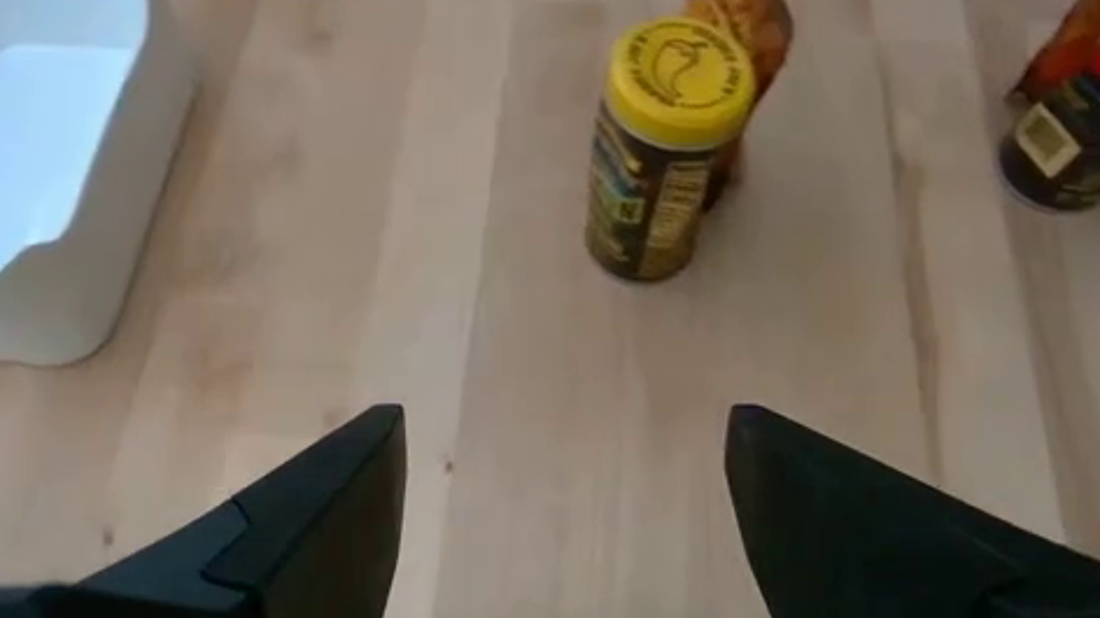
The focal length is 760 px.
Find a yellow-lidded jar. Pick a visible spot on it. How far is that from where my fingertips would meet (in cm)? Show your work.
Where the fingertips would meet: at (565, 450), depth ~ 11.0 cm
Yellow-lidded jar: at (679, 89), depth ~ 24.2 cm
Ahead = object depth - fingertip depth = 24.2 - 11.0 = 13.2 cm
Right of the fingertips ~ 4.9 cm
Down from the fingertips ~ -9.2 cm
Total distance = sqrt(ahead**2 + right**2 + down**2) = sqrt(13.2**2 + 4.9**2 + (-9.2)**2) = 16.8 cm
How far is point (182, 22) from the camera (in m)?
0.415
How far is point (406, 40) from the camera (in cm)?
40.0
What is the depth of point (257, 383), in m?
0.323
